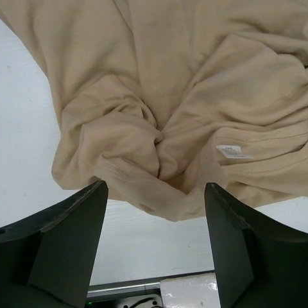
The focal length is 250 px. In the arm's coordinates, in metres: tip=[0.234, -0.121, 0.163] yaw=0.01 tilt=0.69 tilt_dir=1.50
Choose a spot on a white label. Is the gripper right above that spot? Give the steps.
White label: at (230, 151)
Where the gripper would land: (152, 158)
Error right in the image ≈ 0.084 m
Error up in the image ≈ 0.000 m
Image right, in the arm's axes = (cos(yaw), sin(yaw)) = (cos(0.01), sin(0.01)) = (1.000, 0.010)
Image up, in the arm's axes = (-sin(yaw), cos(yaw)) = (-0.010, 1.000)
Move = error right × image right + error up × image up = 0.084 × (1.000, 0.010) + 0.000 × (-0.010, 1.000) = (0.084, 0.001) m
Target = tip + move = (0.234, -0.121) + (0.084, 0.001) = (0.318, -0.120) m
Distance to move = √(0.084² + 0.001²) = 0.084 m
Lined up (within 0.02 m)? 0.084 ≥ 0.02, so no
